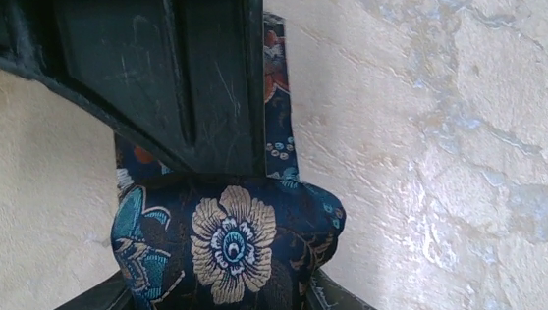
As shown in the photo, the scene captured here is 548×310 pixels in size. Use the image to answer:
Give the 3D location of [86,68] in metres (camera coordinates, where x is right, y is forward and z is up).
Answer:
(-0.049, 0.110, 0.023)

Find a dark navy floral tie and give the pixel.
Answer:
[230, 272]

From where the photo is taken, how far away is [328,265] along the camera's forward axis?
164mm

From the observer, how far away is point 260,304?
0.103m

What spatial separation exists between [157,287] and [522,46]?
195 millimetres

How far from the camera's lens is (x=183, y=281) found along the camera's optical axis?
0.101m

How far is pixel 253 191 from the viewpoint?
11.0 centimetres

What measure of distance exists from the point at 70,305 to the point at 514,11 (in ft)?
0.737

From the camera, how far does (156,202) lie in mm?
107

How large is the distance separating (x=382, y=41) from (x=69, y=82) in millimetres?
143

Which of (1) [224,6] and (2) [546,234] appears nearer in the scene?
(1) [224,6]

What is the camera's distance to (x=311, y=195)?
0.115 meters

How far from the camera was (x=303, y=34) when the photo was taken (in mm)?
202

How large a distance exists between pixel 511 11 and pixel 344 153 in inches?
4.36

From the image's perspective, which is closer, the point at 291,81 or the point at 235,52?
the point at 235,52

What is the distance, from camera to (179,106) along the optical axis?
0.366ft

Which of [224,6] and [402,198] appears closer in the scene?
[224,6]

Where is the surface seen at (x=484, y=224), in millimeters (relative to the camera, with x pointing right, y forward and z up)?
(84, 173, -28)
